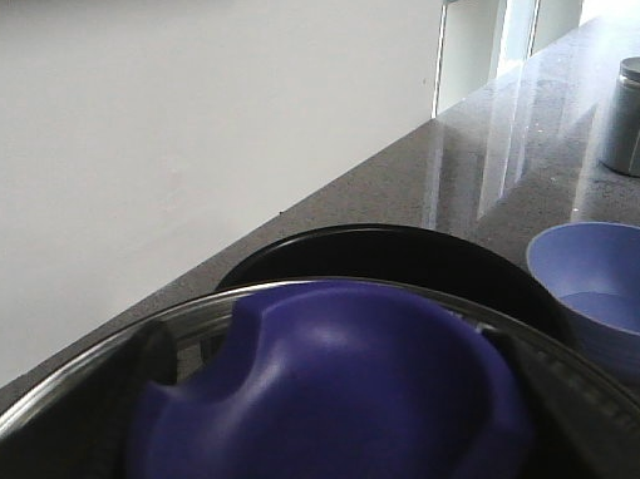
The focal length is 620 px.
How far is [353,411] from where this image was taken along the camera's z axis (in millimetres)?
97

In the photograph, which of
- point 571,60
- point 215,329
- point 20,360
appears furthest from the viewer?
point 571,60

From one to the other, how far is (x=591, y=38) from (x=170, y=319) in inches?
52.69

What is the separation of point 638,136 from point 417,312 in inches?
27.64

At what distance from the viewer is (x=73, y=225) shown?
1.446ft

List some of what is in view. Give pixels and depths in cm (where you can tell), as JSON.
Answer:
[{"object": "glass lid", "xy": [62, 388]}, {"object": "light blue bowl", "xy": [634, 294], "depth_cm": 51.3}]

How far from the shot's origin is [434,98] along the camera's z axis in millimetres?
876

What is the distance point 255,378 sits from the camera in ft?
0.320

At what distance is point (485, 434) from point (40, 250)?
1.305ft

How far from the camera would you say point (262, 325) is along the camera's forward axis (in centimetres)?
10.2

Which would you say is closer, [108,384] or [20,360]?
[108,384]

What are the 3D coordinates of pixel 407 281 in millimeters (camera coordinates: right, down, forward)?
(54, 26, 385)

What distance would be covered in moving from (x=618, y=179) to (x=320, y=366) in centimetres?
72.0

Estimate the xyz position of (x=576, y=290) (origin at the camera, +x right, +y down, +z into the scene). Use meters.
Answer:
(0.216, 0.042, 0.525)

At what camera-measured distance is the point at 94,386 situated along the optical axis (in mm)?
88

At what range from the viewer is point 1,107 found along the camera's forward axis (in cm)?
37.0

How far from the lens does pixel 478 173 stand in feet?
2.419
